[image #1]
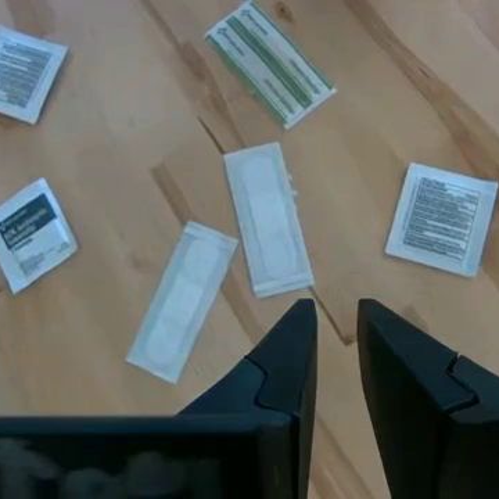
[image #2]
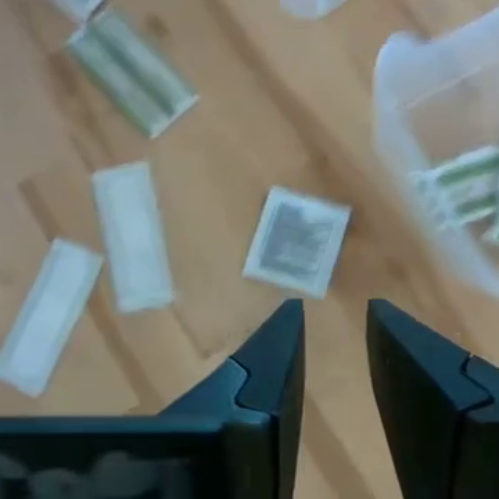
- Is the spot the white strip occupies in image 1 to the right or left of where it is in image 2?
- Right
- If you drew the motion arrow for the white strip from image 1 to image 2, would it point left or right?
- Left
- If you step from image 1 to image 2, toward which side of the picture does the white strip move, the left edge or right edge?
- Left edge
